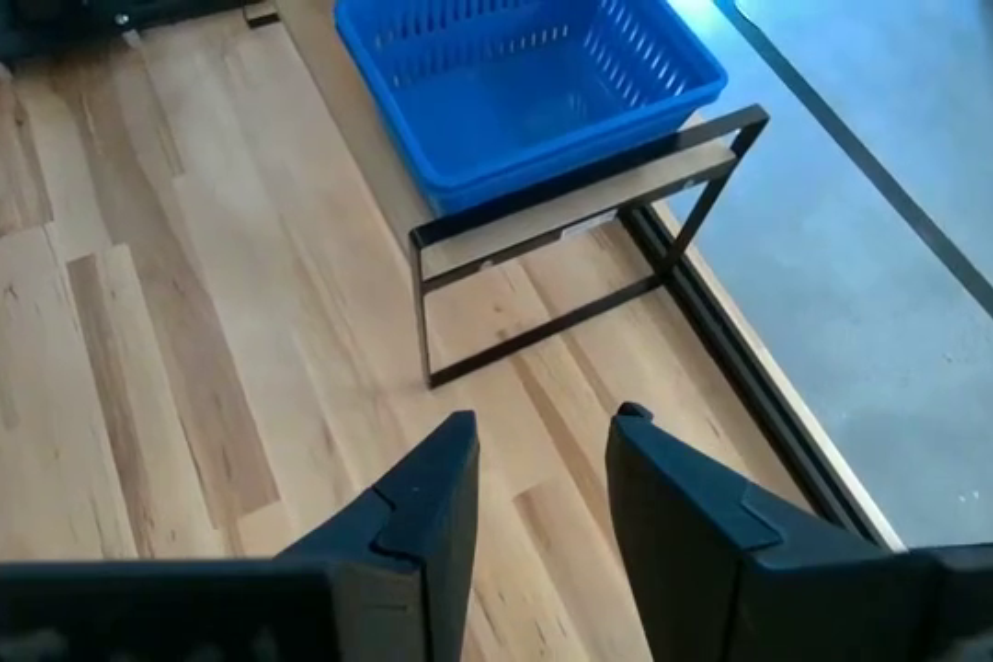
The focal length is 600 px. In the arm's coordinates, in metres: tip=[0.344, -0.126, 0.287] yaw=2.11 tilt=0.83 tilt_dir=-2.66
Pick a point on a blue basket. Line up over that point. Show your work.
Blue basket: at (525, 85)
Going straight down, the gripper lands at: (477, 579)
Gap right in the image ~ 0.015 m
Gap up in the image ~ 0.255 m
Image right, in the arm's axes = (cos(yaw), sin(yaw)) = (cos(2.11), sin(2.11)) = (-0.513, 0.858)
Image up, in the arm's axes = (-sin(yaw), cos(yaw)) = (-0.858, -0.513)
Move = gap right * image right + gap up * image up = 0.015 * (-0.513, 0.858) + 0.255 * (-0.858, -0.513) = (-0.226, -0.118) m
Target = tip + move = (0.344, -0.126) + (-0.226, -0.118) = (0.118, -0.244) m
Length of the move = sqrt((-0.226)**2 + (-0.118)**2) = 0.255 m
Lined up to begin with (within 0.02 m)? 0.255 >= 0.02, so no
